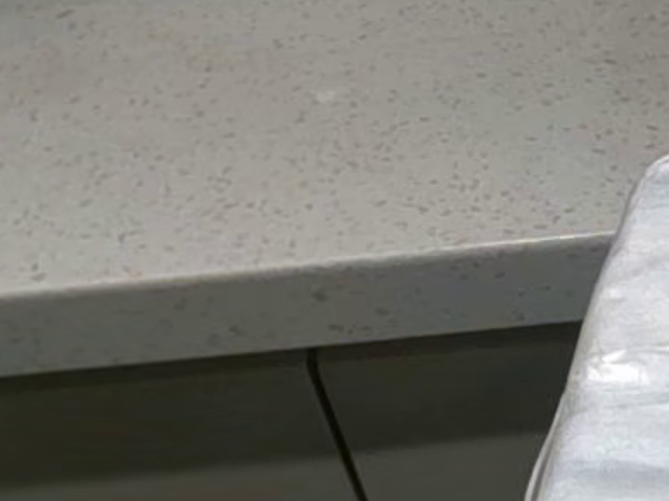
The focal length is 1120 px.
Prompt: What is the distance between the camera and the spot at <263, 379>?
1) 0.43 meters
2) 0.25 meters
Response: 1

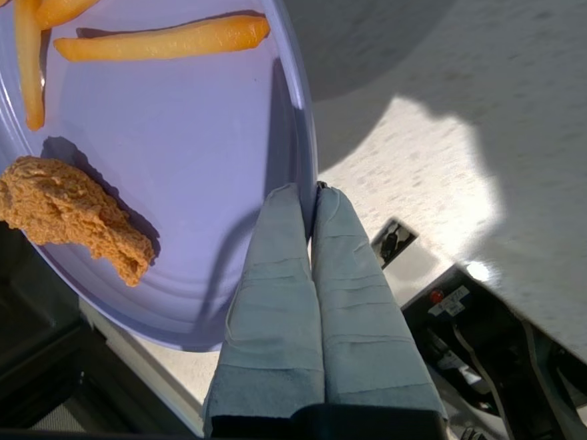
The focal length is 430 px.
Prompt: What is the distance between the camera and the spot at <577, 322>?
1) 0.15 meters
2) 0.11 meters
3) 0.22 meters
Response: 3

